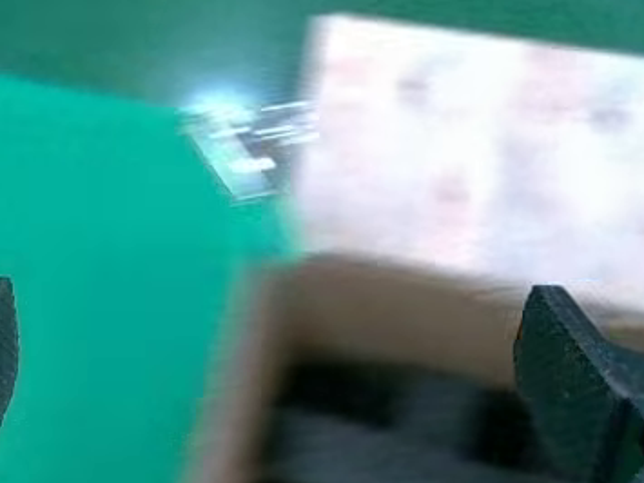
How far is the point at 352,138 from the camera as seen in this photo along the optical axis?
1.833 ft

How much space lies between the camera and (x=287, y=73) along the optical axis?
0.57m

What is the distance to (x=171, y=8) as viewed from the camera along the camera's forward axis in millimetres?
602

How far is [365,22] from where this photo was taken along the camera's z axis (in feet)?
1.90

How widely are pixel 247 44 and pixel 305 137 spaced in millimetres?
87

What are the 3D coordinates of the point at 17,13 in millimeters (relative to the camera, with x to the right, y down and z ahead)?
(-244, -183, 612)

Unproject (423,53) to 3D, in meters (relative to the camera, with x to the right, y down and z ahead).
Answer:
(0.069, -0.131, 0.568)

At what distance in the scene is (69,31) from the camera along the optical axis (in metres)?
0.60

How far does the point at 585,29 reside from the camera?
1.867 ft

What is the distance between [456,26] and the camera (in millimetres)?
578

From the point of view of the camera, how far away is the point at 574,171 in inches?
20.87

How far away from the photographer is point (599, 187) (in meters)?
0.53

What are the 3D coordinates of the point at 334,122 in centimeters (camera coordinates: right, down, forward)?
(0.7, -8.3, 56.1)
